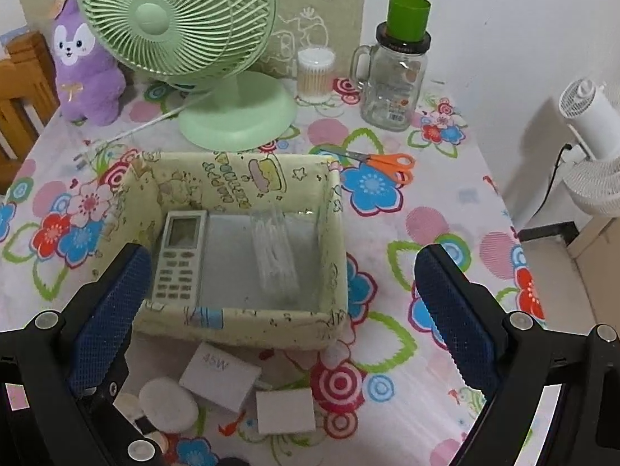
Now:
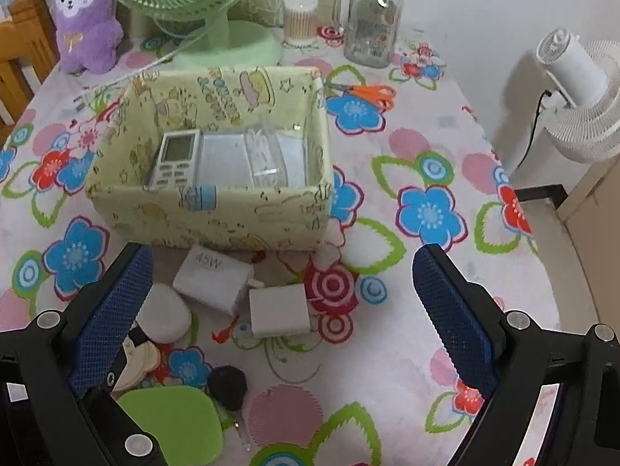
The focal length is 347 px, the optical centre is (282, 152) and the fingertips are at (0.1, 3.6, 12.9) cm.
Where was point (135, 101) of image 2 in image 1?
[135, 185]
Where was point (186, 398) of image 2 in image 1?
out of view
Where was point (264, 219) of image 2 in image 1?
[273, 335]
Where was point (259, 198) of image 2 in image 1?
[268, 324]
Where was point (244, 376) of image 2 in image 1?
out of view
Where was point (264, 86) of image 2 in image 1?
[275, 175]
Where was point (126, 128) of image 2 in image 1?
[126, 219]
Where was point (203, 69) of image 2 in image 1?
[209, 153]
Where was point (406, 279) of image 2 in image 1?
[414, 377]
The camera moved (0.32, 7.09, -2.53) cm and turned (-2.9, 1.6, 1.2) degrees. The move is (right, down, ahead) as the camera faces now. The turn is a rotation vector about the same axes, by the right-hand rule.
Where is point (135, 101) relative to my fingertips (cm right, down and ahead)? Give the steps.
In image 1: (135, 185)
Lens distortion: too large to triangulate
Depth: about 32.9 cm
Right of the camera: about -15.1 cm
Down from the camera: about -5.2 cm
From the fingertips = (right, down, depth) - fingertips = (-15.1, -5.2, 32.9) - (0.1, 3.6, 12.9) = (-15.2, -8.8, 20.0) cm
If I closed now, would that point be between the fingertips? no
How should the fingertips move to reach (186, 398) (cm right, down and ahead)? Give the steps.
In image 1: out of view, so can't triangulate
Depth: about 21.3 cm
Right of the camera: about -7.5 cm
Down from the camera: about 19.2 cm
From the fingertips = (right, down, depth) - fingertips = (-7.5, 19.2, 21.3) - (0.1, 3.6, 12.9) = (-7.6, 15.6, 8.4) cm
If I closed now, would that point be between the fingertips? no
